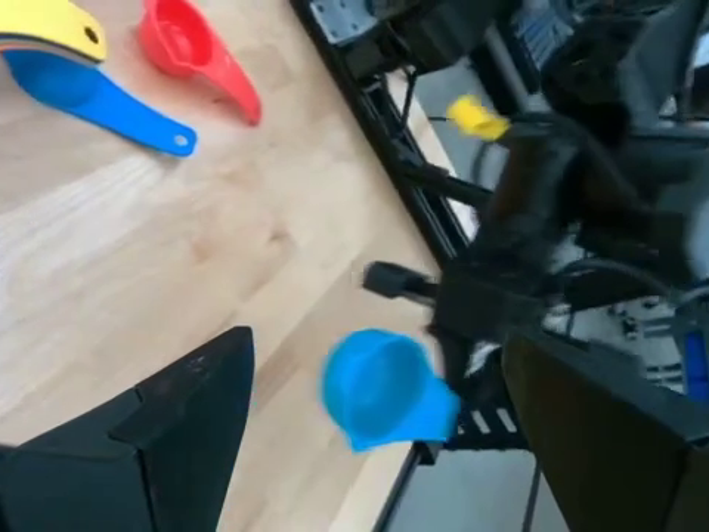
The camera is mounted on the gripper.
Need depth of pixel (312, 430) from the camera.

About 401 mm.

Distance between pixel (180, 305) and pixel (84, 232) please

About 80 mm.

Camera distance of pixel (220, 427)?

About 85 mm.

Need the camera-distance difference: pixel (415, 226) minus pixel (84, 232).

About 320 mm.

